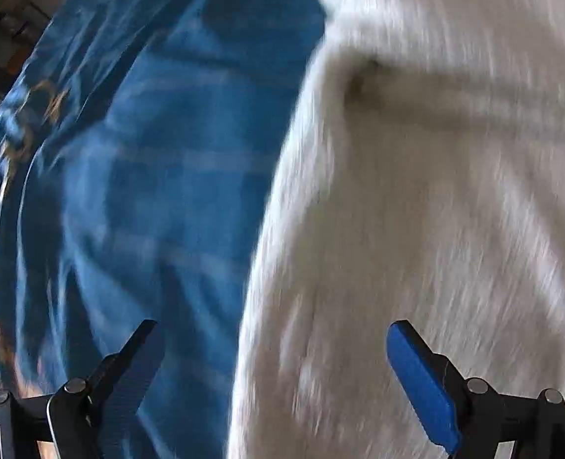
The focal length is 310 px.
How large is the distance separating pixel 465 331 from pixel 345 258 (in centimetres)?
6.8

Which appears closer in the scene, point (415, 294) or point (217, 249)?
point (415, 294)

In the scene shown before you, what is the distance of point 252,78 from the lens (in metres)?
0.18

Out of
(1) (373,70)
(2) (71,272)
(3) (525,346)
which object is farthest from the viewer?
(2) (71,272)

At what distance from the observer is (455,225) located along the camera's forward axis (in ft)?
0.42

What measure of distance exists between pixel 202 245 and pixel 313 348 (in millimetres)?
85

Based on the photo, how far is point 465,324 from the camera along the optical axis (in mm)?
117

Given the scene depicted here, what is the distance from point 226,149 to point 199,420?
6.29 inches

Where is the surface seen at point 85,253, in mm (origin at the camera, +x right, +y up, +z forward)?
(-147, -17, 193)

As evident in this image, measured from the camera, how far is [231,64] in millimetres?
190

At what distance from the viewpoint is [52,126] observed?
0.24 metres

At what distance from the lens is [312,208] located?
0.13 metres

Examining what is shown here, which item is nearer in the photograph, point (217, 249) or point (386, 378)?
point (386, 378)

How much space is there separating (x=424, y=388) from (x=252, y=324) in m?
0.07

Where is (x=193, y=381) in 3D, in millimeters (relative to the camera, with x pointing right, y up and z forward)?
(-50, -85, 149)

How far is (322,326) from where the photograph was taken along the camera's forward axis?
12.2 centimetres

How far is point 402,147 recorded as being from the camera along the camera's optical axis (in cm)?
14.0

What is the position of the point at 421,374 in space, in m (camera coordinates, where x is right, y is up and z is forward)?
(0.040, -0.041, 0.073)

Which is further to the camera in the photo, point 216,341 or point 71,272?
point 71,272

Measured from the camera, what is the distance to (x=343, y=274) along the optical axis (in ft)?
0.42

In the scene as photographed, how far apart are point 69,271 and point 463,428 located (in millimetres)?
255

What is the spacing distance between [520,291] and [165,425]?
211 millimetres

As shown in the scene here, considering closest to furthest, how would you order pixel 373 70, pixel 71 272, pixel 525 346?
pixel 525 346
pixel 373 70
pixel 71 272
